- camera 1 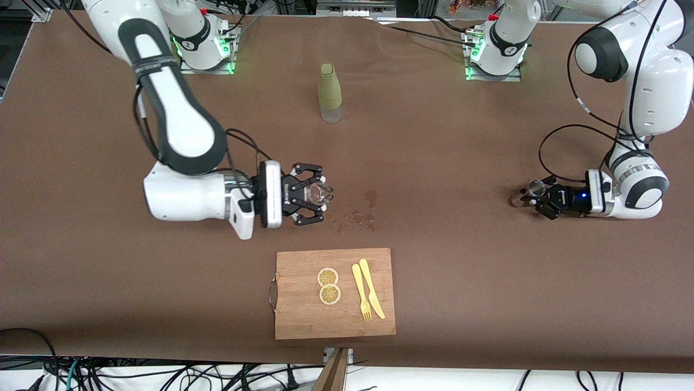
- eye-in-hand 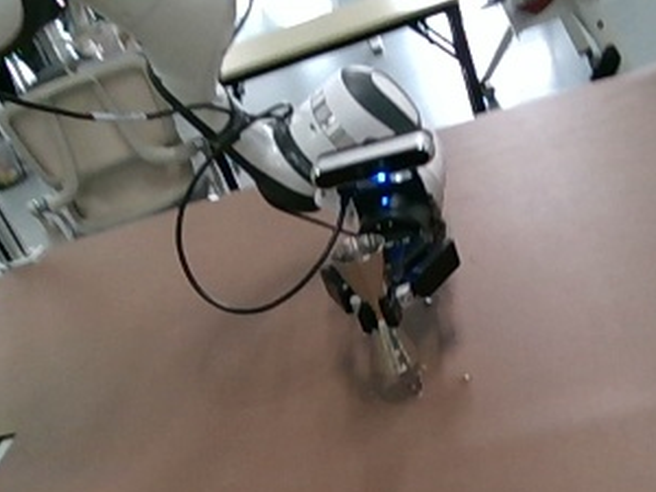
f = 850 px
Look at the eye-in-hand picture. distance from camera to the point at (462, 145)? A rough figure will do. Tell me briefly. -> It's 50 inches away.
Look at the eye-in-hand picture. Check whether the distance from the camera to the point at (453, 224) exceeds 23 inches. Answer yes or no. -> yes
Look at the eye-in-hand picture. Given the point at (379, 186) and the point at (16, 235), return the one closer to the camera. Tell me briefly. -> The point at (379, 186), I think.
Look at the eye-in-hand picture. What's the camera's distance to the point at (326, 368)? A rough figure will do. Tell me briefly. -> Roughly 33 inches.
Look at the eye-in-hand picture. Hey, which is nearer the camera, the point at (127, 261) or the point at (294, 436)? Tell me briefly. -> The point at (294, 436).
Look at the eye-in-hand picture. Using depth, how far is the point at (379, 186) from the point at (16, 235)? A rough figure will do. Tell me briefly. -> About 37 inches apart.
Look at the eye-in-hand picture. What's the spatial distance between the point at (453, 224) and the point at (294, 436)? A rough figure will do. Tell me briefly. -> About 15 inches, straight-line.
